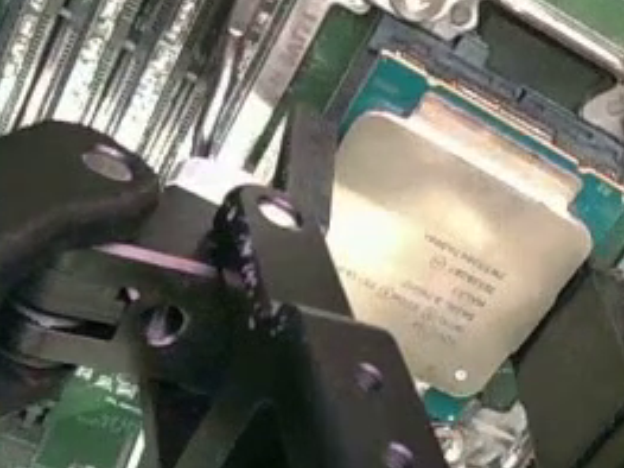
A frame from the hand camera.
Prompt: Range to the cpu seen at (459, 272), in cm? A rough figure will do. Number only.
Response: 14

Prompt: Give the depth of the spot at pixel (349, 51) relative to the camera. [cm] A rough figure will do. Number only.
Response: 15

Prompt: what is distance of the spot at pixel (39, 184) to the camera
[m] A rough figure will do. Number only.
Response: 0.10

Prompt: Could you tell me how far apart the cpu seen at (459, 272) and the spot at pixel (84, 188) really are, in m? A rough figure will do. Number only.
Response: 0.07

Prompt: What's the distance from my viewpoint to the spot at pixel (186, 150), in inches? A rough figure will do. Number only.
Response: 6

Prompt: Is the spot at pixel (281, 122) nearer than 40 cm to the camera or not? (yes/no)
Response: Yes.

